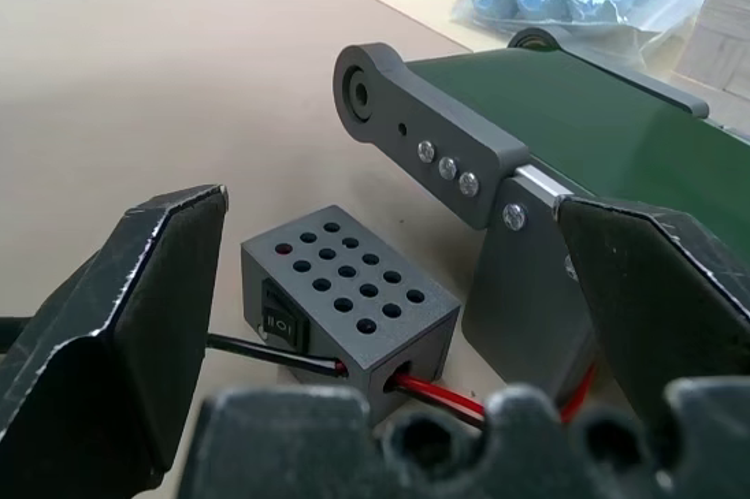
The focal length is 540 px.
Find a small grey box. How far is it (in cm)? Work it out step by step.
Position in the image: (329, 291)
Opposite edges: (251, 240), (430, 380)
Apparent span = √((430 − 251)² + (380 − 240)²) = 227 px
True span ≈ 7.1 cm
Distance from the camera = focal length × true span / apparent span = 540 × 7.1 / 227 = 16.9 cm
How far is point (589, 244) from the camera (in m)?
0.090
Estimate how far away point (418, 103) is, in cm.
17.5
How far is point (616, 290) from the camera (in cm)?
8.1
